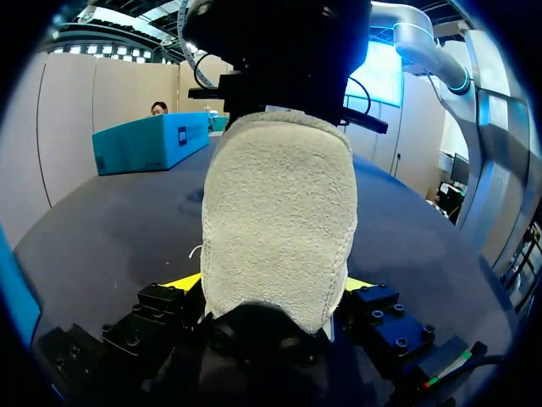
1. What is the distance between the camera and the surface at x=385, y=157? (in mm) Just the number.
1928
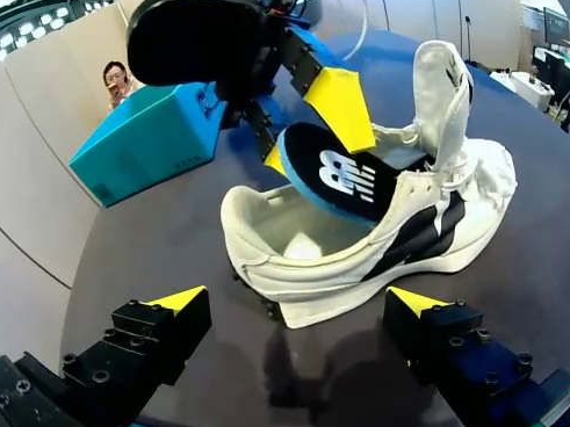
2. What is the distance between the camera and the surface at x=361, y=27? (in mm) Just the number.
1585
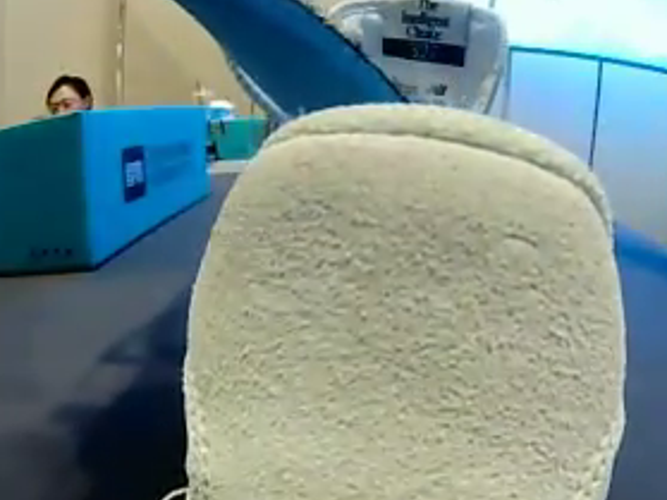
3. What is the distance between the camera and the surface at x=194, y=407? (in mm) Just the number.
70
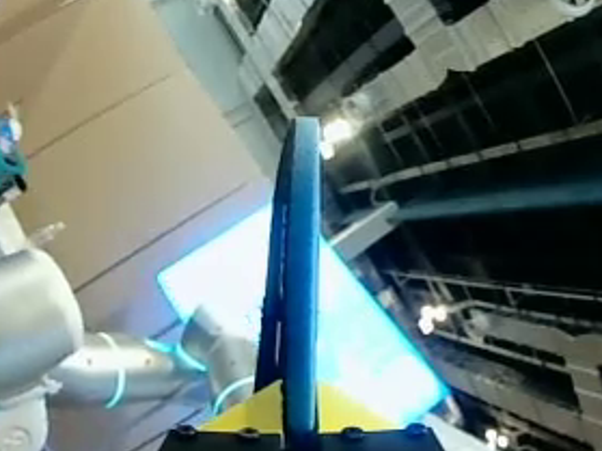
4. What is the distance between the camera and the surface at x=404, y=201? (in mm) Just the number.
6491
